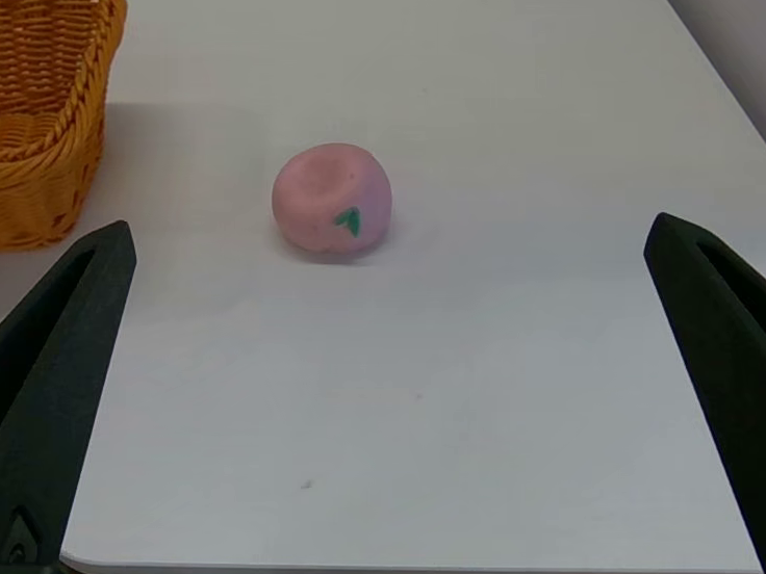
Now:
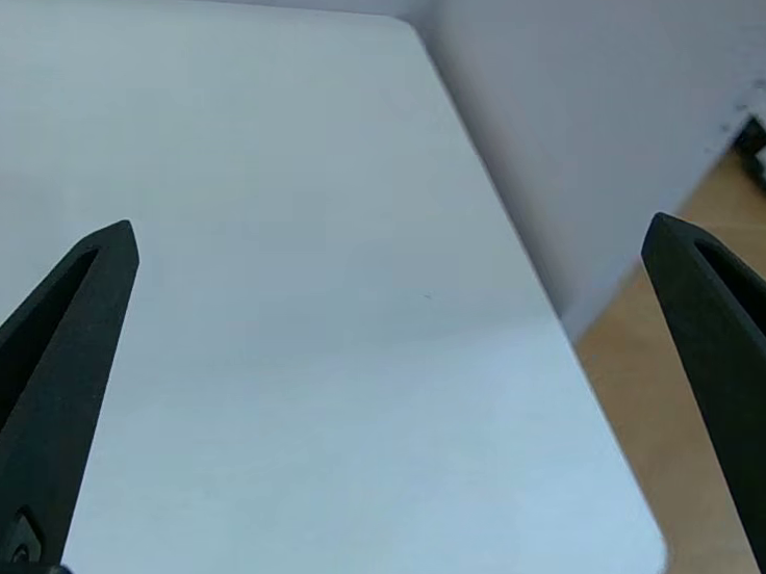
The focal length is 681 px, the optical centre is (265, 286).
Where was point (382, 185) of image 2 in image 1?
[611, 111]
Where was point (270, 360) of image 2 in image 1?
[491, 270]
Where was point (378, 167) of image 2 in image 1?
[605, 94]
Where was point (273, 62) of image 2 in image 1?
[486, 1]
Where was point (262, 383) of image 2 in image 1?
[483, 290]
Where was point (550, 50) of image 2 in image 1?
out of view
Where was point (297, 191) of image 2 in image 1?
[516, 116]
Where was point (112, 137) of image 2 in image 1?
[325, 69]
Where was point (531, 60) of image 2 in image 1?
out of view
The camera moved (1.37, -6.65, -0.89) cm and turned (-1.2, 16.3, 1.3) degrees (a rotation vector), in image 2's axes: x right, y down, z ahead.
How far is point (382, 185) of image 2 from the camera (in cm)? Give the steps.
Match in image 1: (611, 111)
Lens distortion: too large to triangulate
Depth: about 57.0 cm
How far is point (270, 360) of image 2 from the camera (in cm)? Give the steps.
Match in image 1: (491, 270)
Lens distortion: small
Corrected for the turn = (491, 270) rotated by (1.2, -16.3, -1.3) degrees = (289, 254)
Shift in y = 254 - 360 = -106 px
Pixels from centre = 254 - 286 = -32 px
Depth = (focal length * move down - pixels from centre * move ahead) / shift = (681 * (-6.65) - (-32) * (-0.89)) / (-106) = (-4528.65 - 28.48) / (-106) = -4557.13 / (-106) = 43.0 cm
